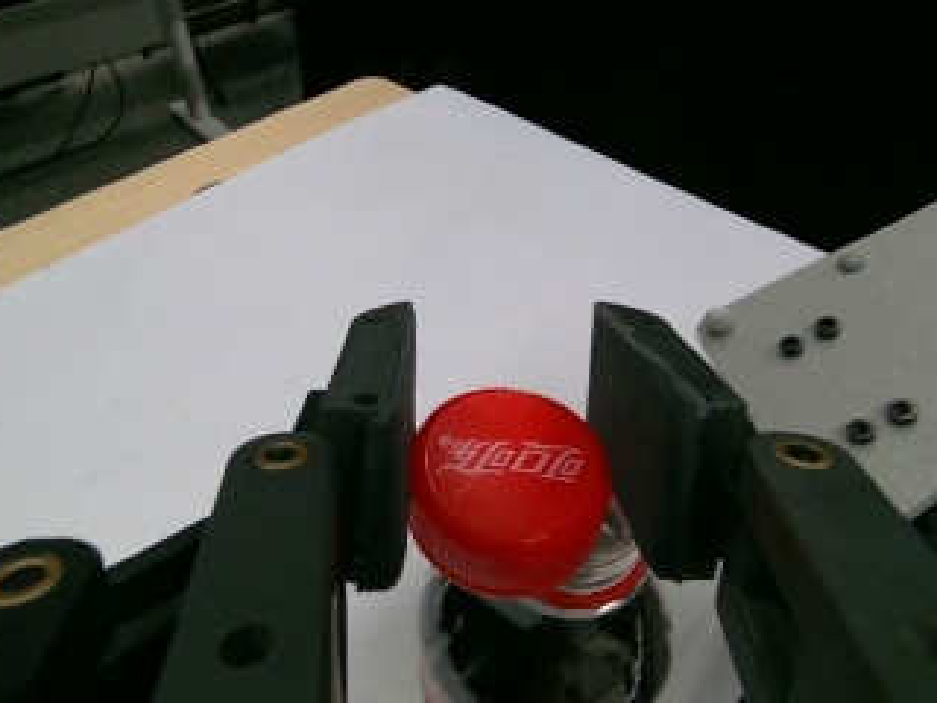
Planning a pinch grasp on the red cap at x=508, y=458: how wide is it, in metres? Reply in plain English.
Just about 0.028 meters.
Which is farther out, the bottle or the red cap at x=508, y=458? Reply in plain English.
The bottle lies farther out.
